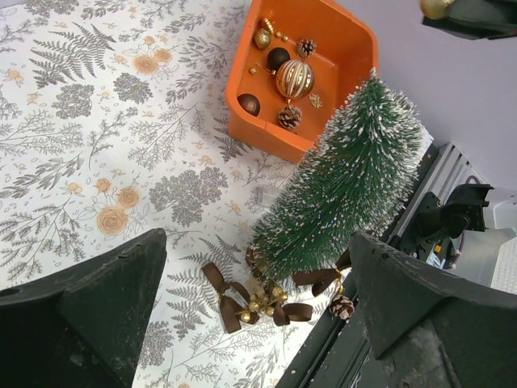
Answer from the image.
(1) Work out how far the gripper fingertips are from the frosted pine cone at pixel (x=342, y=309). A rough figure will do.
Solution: Roughly 0.44m
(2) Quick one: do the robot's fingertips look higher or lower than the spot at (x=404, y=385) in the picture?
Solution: Higher
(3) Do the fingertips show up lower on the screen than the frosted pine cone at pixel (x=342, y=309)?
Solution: No
